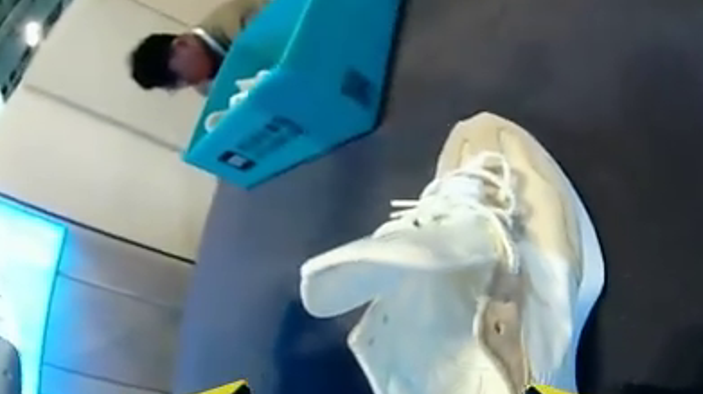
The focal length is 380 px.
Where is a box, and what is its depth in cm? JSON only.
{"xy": [320, 42], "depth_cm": 38.5}
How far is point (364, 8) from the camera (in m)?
0.442
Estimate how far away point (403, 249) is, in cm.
12.7
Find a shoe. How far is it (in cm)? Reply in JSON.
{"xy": [437, 371], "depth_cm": 21.0}
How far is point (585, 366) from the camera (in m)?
0.209
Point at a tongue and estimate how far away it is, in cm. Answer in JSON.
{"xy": [346, 277], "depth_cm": 14.8}
